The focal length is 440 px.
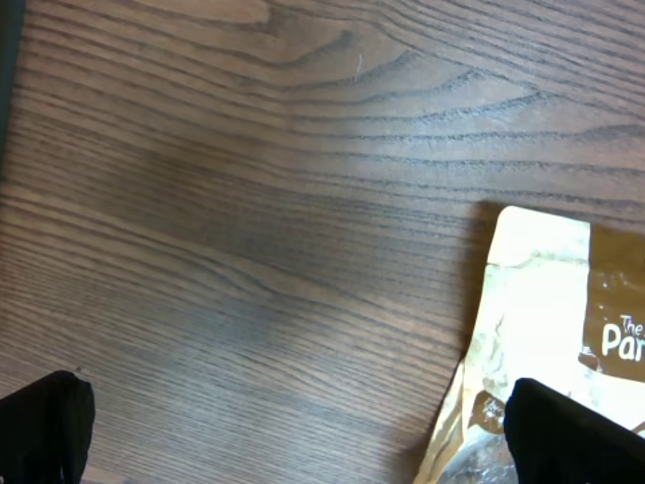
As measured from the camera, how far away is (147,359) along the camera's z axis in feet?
0.812

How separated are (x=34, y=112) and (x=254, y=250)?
0.135 meters

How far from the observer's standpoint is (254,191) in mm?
225

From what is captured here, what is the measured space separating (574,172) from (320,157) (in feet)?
0.414

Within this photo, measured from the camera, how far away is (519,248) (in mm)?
205

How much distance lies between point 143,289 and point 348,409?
136 millimetres

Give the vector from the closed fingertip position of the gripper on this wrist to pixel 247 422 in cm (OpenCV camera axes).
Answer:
(-3.8, 7.4, 16.2)

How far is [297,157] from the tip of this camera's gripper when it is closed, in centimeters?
14.8

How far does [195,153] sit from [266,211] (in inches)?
1.85

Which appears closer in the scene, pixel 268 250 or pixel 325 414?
pixel 268 250

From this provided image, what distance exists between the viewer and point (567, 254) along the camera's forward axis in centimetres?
20.6

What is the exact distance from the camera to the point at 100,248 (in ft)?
0.761

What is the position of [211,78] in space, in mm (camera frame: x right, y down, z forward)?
(-55, -81, 212)

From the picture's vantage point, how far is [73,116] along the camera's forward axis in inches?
8.50

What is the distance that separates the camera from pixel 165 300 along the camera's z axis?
239mm

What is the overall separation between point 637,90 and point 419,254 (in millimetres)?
127

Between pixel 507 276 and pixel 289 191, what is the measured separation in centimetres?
11.2

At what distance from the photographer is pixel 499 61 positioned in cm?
21.1

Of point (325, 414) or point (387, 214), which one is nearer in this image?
point (387, 214)

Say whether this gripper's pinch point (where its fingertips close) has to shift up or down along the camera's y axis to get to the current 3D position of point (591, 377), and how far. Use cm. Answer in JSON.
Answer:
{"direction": "down", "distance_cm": 2.7}

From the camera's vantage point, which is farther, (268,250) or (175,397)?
(175,397)

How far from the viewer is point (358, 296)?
23.8cm

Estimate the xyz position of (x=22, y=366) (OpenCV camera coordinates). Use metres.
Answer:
(-0.181, 0.075, 0.249)

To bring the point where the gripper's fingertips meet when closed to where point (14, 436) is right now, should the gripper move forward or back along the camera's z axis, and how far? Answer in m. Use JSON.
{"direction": "back", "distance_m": 0.025}

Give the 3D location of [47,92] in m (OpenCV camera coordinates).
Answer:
(-0.141, -0.077, 0.213)
